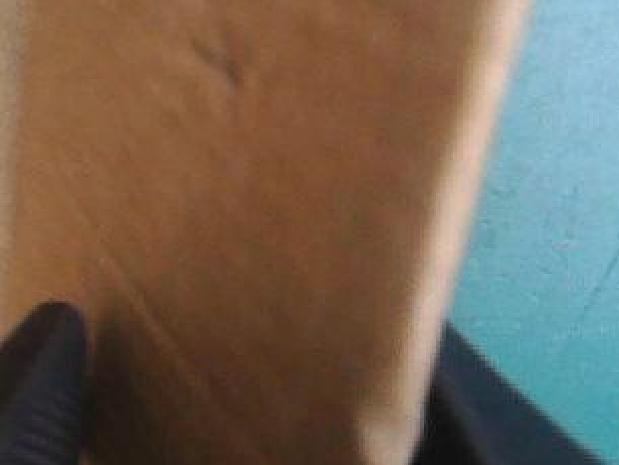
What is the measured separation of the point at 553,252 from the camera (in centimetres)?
19.2

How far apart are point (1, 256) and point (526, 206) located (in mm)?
97

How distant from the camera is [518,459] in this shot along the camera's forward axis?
9.0 cm

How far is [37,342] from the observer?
106 millimetres

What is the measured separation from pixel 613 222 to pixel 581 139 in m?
0.017

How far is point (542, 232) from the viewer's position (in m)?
0.190

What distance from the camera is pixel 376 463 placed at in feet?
0.318

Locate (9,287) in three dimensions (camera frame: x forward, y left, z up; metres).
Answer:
(0.182, 0.055, -0.010)

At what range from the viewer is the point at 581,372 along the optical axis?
0.660 feet

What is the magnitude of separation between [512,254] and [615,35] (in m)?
0.044

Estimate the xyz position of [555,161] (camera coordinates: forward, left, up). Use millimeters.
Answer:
(186, -44, 13)

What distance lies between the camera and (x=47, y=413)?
0.101 meters

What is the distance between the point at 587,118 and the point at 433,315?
104 millimetres

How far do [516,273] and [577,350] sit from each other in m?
0.020

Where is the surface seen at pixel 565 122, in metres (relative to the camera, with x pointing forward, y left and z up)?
(0.183, -0.045, 0.020)

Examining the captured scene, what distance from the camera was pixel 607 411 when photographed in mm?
204

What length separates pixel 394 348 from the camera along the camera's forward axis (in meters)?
0.092
